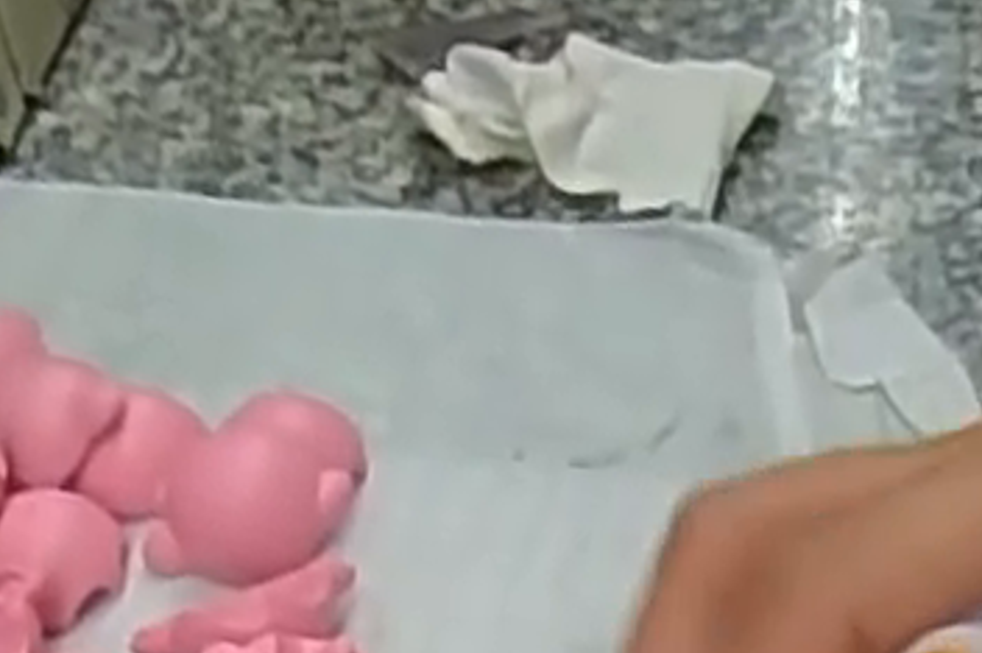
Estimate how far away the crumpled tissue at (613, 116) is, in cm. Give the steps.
Edge pixels: (414, 92), (739, 148)
Actual size ~ 7.4 cm
Size in pixels = sqrt((739 - 414)**2 + (148 - 92)**2) = 330 px
Focal length ~ 2040 px
Distance from the camera = focal length * actual size / size in pixels = 2040 * 7.4 / 330 = 45.7 cm
